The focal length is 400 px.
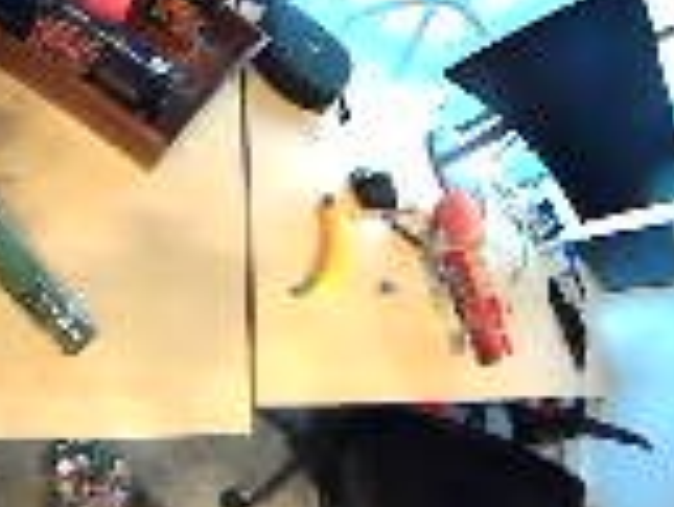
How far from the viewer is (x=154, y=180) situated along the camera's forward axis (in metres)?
0.334

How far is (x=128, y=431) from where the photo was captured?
254 mm

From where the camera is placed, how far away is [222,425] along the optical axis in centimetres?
30.4

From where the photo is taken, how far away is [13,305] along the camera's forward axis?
22.8 cm

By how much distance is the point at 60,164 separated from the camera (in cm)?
28.3

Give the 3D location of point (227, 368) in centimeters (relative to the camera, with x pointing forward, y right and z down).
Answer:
(32.4, -9.1, 9.7)

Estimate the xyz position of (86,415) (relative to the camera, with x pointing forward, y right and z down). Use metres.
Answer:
(0.238, -0.179, 0.115)

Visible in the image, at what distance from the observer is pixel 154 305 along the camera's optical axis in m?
0.301

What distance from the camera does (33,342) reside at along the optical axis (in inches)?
9.04

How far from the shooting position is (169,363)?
294 mm

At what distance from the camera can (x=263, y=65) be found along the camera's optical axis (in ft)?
1.478

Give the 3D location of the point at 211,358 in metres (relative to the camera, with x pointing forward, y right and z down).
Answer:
(0.319, -0.103, 0.087)

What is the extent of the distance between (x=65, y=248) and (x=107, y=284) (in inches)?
1.75
